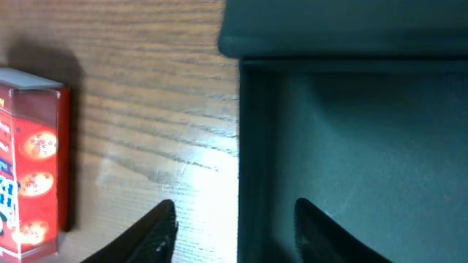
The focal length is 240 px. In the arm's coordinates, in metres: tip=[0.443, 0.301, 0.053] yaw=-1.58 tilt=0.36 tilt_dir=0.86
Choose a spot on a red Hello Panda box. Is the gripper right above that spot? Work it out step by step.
Red Hello Panda box: pixel (34, 97)
Spot straight below the gripper: (257, 167)
Offset right in the image ≈ -0.142 m
Offset up in the image ≈ 0.043 m
Image right, in the arm's axes = (cos(yaw), sin(yaw)) = (cos(-1.58), sin(-1.58)) = (-0.009, -1.000)
Image up, in the arm's axes = (-sin(yaw), cos(yaw)) = (1.000, -0.009)
Move = offset right × image right + offset up × image up = -0.142 × (-0.009, -1.000) + 0.043 × (1.000, -0.009) = (0.044, 0.142) m
Goal = tip + move = (0.443, 0.301) + (0.044, 0.142) = (0.487, 0.443) m
Distance to move = √(0.044² + 0.142²) = 0.149 m
Lined up (within 0.02 m)? 0.149 ≥ 0.02, so no
